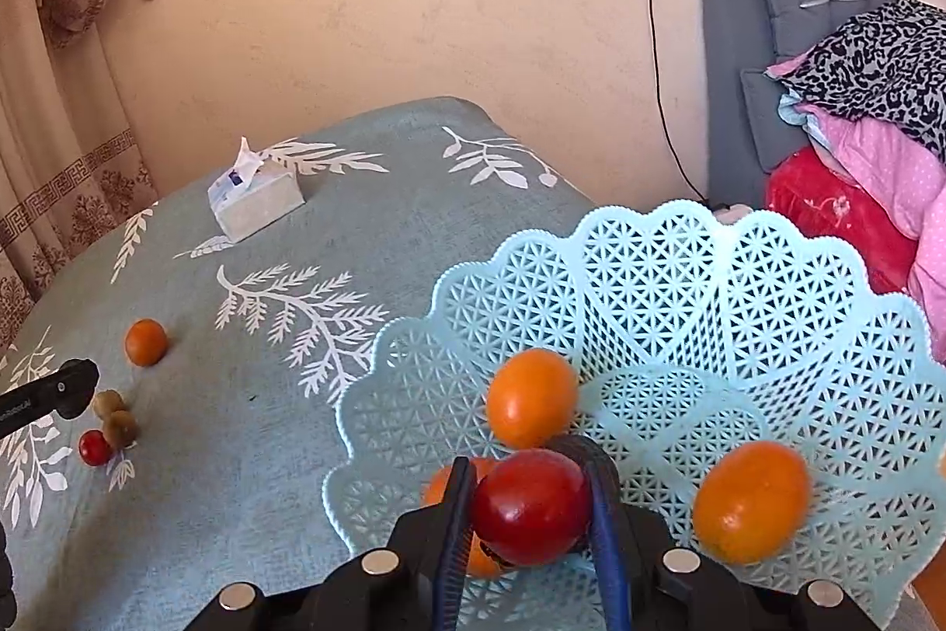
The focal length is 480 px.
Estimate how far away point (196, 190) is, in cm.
53.6
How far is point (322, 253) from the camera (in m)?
0.37
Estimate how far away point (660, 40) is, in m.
1.20
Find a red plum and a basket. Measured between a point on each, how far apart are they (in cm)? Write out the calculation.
Red plum: at (531, 506), depth ≈ 10.2 cm
Basket: at (686, 279), depth ≈ 22.2 cm
Difference in the image plane ≈ 10.4 cm
Depth difference = 22.2 - 10.2 = 12.0 cm
Straight-line distance = √(difference in the image plane² + depth difference²) = √(10.4² + 12.0²) = 15.9 cm
